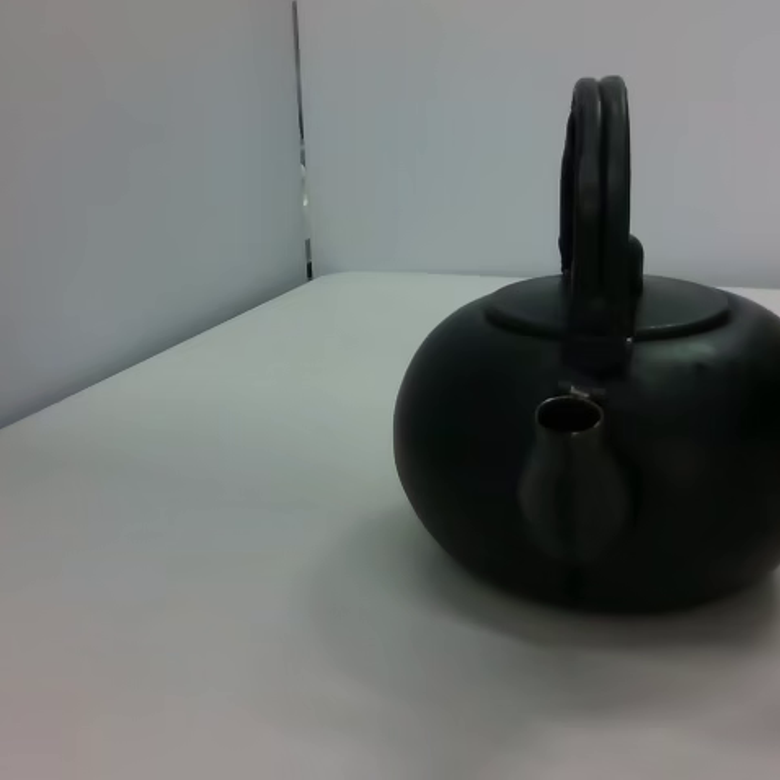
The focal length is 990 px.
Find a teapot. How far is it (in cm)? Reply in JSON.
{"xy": [598, 446], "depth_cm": 22.8}
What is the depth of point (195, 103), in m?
0.64
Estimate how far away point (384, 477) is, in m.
0.42
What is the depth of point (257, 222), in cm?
72.0
